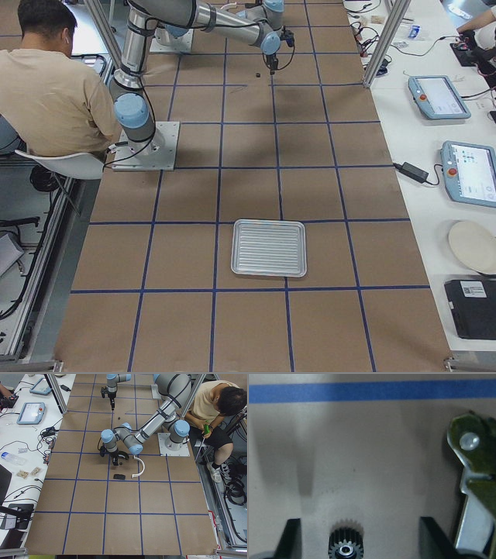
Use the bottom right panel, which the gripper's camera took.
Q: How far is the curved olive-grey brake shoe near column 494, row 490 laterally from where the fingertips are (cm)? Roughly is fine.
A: It comes to 7cm to the right.
